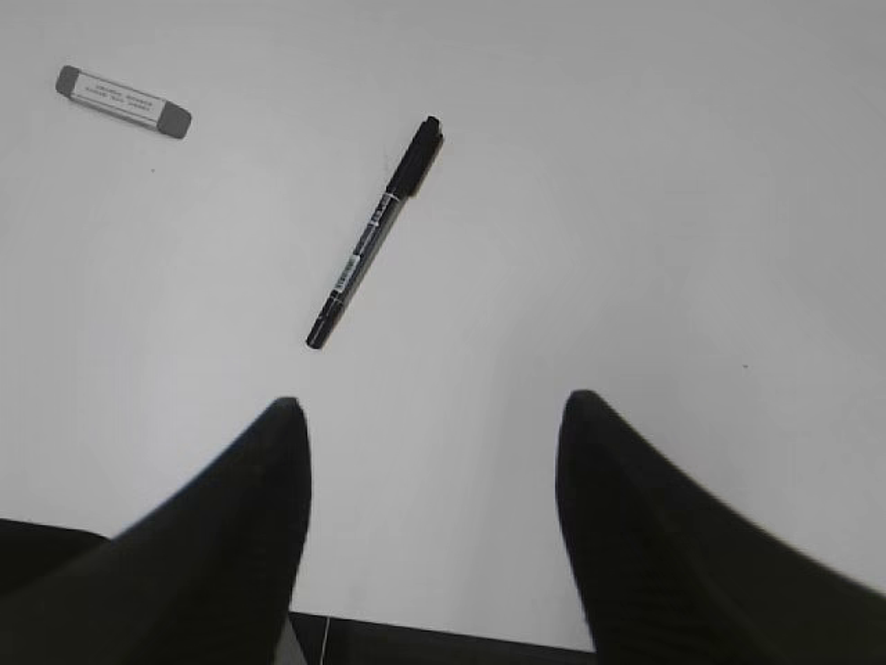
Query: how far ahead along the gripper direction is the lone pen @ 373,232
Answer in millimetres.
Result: ~243 mm
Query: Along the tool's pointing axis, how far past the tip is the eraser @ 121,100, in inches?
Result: ~10.5 in
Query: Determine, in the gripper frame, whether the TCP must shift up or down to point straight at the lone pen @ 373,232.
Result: down
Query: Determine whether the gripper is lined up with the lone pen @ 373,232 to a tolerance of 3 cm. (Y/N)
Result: N
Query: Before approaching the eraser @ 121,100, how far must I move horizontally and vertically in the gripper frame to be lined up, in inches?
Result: left 6.2 in / up 1.0 in
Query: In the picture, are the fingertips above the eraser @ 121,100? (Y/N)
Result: N
